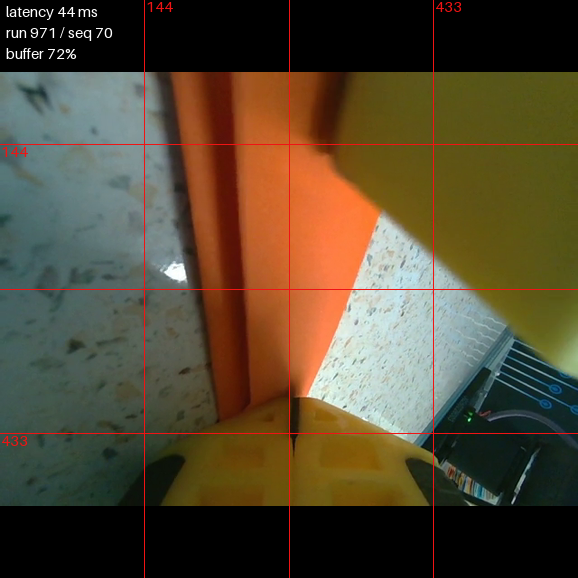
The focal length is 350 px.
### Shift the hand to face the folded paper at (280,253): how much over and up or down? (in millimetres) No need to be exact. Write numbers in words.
three millimetres to the left; fifty millimetres up

